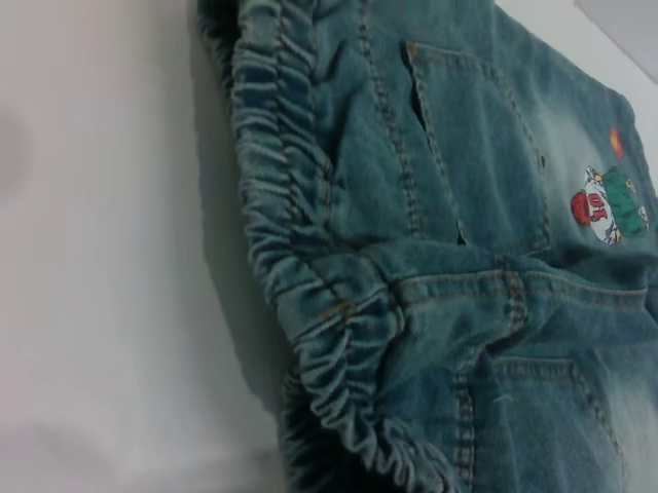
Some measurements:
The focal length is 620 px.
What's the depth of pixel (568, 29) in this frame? ~0.560 meters
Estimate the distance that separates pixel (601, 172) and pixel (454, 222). ~0.252 meters
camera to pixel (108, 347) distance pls ~0.190 meters
